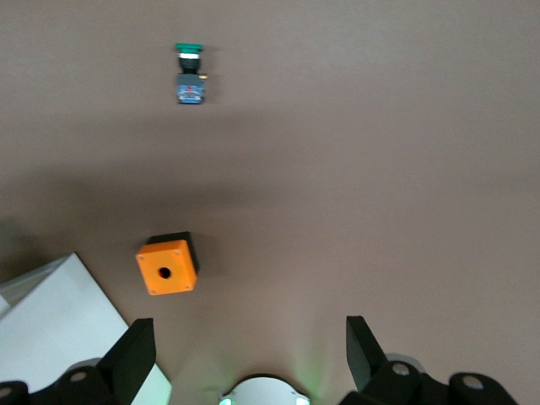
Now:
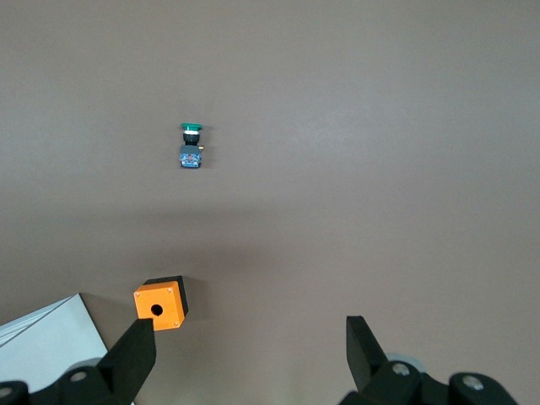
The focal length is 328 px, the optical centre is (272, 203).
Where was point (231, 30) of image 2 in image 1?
out of view
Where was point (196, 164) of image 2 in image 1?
[198, 99]
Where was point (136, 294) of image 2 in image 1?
[139, 256]
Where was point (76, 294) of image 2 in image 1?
[72, 254]
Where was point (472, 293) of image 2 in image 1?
[519, 245]
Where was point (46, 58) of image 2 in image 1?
out of view
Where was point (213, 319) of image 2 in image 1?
[228, 276]
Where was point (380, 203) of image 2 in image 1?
[427, 145]
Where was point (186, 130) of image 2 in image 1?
[183, 53]
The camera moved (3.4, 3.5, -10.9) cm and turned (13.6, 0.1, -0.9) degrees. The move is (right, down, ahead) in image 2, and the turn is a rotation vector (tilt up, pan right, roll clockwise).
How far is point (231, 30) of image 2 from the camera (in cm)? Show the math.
Match in image 1: out of view, so can't triangulate
Estimated depth ≈ 58.5 cm
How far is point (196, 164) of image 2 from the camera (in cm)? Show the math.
Match in image 1: (198, 99)
Lens distortion: small
Corrected for the turn = (198, 99) rotated by (-13.6, -0.1, 0.9) degrees = (202, 179)
Disparity in y = 179 − 164 = 15 px
Pixels from centre = 179 − 203 = -24 px
Depth = (focal length × move down − pixels from centre × move ahead) ÷ disparity = (328 × 3.5 − (-24) × (-10.9)) ÷ 15 = (1148 − 261.6) ÷ 15 = 886.4 ÷ 15 = 59.1 cm
